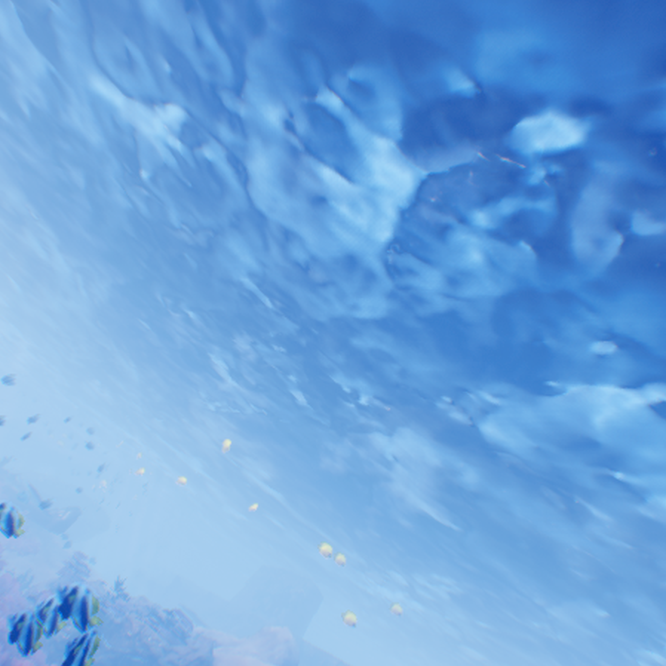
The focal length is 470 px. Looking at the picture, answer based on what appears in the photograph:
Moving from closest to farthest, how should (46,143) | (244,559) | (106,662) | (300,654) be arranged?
(106,662)
(46,143)
(300,654)
(244,559)

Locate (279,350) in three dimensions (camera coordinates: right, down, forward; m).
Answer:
(-2.20, 0.75, 19.01)

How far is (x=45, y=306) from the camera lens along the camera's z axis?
107ft

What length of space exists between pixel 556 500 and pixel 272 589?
30982mm

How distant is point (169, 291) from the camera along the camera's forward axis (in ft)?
67.6

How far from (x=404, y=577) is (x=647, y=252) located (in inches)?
1093

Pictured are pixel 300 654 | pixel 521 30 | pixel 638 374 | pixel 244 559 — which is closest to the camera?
pixel 521 30

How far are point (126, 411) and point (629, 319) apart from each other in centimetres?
4038

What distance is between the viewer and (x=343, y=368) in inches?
685

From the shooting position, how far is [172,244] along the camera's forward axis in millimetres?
17785

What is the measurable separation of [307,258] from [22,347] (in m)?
45.5

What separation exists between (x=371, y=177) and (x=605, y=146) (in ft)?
15.3

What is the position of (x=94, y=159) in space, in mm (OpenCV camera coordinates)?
(-8564, -6165, 16694)

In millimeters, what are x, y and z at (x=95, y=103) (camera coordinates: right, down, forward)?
(-7387, -7092, 14553)

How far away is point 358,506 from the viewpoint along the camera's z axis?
2631cm

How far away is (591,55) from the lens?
766cm

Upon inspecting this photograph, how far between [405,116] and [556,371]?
7.17 meters

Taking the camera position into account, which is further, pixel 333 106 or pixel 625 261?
pixel 333 106

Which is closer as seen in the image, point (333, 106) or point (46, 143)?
point (333, 106)

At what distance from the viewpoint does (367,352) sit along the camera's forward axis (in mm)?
15933

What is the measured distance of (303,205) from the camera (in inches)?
508

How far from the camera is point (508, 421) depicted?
1456 centimetres

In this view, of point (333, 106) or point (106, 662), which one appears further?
point (106, 662)
